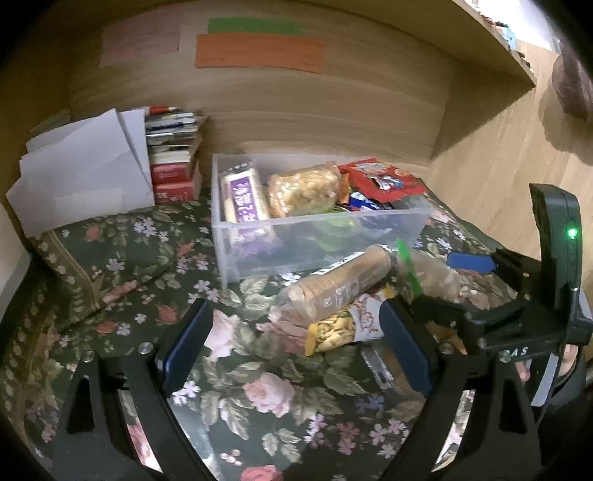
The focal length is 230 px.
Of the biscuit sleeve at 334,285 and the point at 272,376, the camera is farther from the biscuit sleeve at 334,285.
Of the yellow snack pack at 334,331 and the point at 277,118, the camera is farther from the point at 277,118.
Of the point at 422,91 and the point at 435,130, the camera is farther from the point at 435,130.
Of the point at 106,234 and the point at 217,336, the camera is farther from the point at 106,234.
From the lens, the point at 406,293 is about 0.18 meters away.
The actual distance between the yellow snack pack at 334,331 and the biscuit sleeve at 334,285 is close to 0.04 meters.
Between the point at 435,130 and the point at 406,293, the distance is 0.45 meters.
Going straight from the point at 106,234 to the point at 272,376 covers 0.23 meters.
